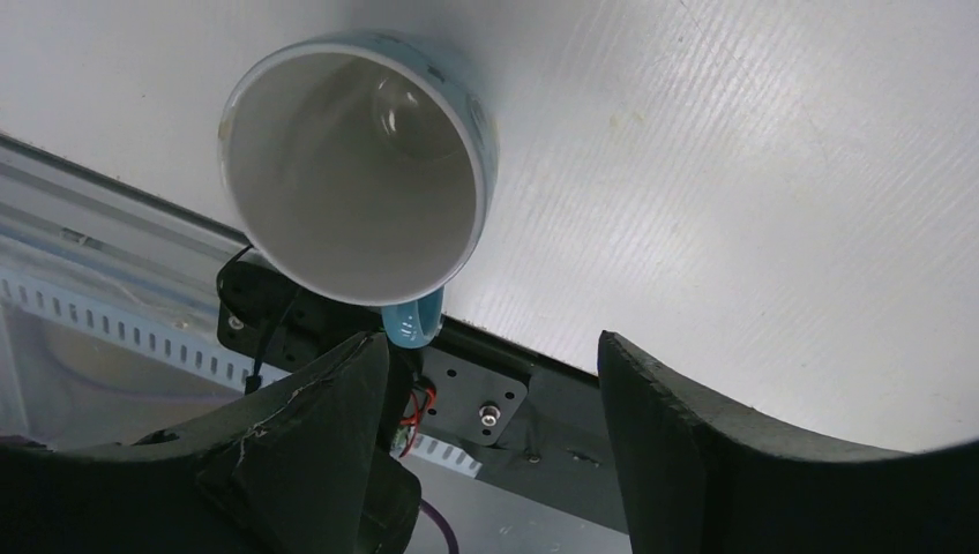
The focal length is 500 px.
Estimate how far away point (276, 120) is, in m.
0.156
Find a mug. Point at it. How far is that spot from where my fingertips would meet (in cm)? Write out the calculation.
Where the fingertips would meet: at (491, 344), depth: about 14.9 cm
Mug: at (358, 133), depth: about 22.8 cm
Forward = object depth - fingertip depth = 22.8 - 14.9 = 7.9 cm
Right of the fingertips: about -6.2 cm
Down from the fingertips: about -8.6 cm
Distance = sqrt(forward^2 + right^2 + down^2) = sqrt(7.9^2 + (-6.2)^2 + (-8.6)^2) = 13.2 cm
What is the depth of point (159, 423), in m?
0.338
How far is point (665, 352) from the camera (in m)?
0.297
